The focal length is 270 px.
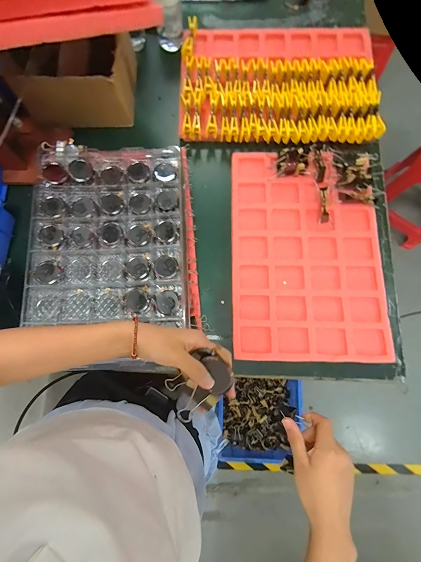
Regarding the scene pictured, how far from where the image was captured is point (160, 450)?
37.8cm

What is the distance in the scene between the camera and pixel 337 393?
54.72 inches

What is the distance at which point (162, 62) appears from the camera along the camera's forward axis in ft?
2.665

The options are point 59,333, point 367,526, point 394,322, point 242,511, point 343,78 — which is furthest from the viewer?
point 367,526

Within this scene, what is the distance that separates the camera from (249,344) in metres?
0.571

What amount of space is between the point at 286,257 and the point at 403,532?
151.5cm

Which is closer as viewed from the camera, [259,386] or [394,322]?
[394,322]

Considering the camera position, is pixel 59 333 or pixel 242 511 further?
pixel 242 511

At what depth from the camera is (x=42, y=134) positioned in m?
0.684

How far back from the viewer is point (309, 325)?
0.584 meters

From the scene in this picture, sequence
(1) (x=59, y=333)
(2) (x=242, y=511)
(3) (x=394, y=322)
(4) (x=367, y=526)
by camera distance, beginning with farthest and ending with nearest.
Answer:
1. (4) (x=367, y=526)
2. (2) (x=242, y=511)
3. (3) (x=394, y=322)
4. (1) (x=59, y=333)

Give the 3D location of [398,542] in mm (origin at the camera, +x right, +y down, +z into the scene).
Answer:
(850, 1190, 1215)

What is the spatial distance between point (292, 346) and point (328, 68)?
691 millimetres

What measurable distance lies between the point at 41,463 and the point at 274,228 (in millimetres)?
586

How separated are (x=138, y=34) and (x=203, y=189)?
0.503 metres

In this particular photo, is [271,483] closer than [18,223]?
No

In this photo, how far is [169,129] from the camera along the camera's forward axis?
77.2 cm

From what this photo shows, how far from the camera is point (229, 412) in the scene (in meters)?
1.159

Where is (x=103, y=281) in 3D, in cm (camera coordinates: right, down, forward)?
(-21.2, 0.2, 52.5)

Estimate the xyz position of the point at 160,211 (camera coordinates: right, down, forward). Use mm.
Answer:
(-104, -142, 558)

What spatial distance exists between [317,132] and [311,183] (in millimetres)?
120

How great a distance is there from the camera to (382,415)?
4.409ft

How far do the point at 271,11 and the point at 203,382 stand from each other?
1.092 m
